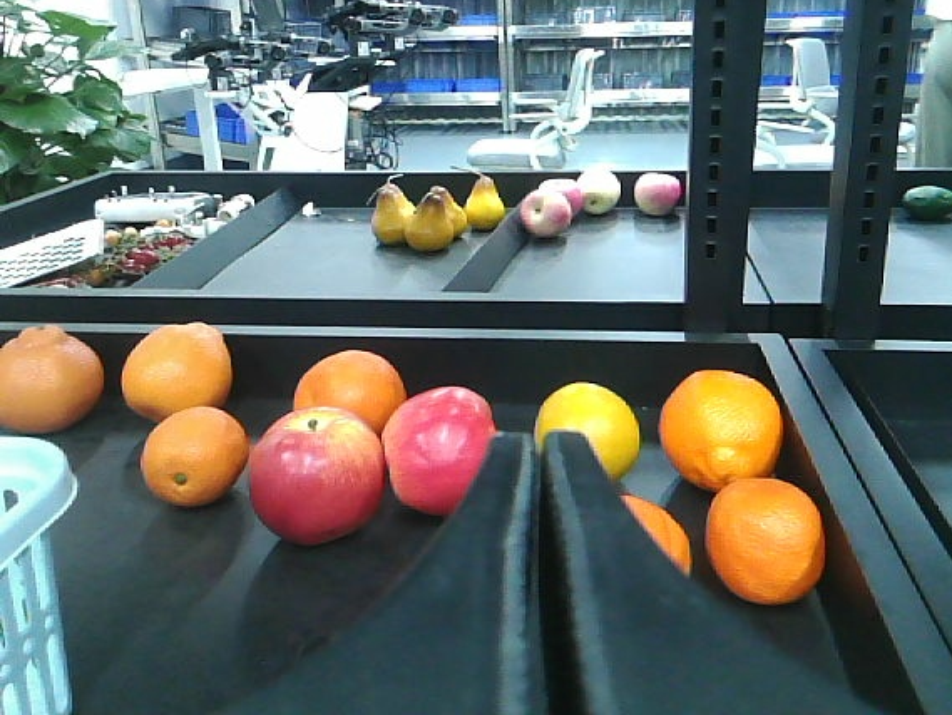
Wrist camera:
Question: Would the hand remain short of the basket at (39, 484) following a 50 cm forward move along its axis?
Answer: No

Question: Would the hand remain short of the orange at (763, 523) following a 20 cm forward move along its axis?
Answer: Yes

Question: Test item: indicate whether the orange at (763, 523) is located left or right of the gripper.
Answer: Right

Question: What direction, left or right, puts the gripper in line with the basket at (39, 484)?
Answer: Left

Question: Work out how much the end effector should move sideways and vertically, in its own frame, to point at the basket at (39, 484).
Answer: Left by 23.5 cm / down by 15.9 cm

